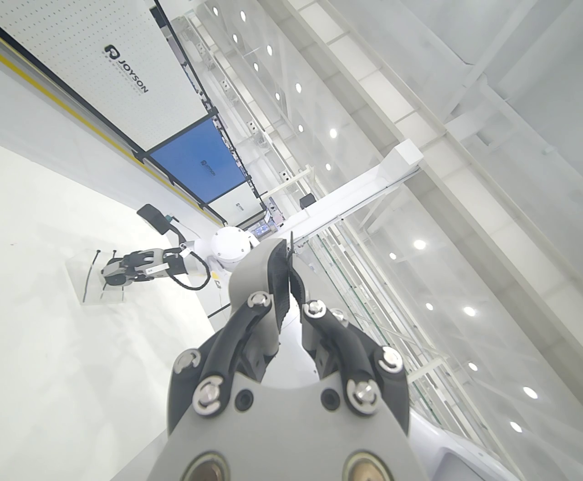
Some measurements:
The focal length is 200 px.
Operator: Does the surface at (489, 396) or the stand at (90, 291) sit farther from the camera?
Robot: the surface at (489, 396)
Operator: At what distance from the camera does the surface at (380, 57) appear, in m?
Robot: About 3.164 meters from the camera.
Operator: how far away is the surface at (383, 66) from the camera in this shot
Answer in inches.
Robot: About 125.6 inches.
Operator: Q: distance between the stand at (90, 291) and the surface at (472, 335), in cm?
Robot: It's about 497.5 centimeters.
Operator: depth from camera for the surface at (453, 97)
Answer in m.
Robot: I'd say 2.607 meters.
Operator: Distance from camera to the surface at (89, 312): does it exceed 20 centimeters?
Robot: yes
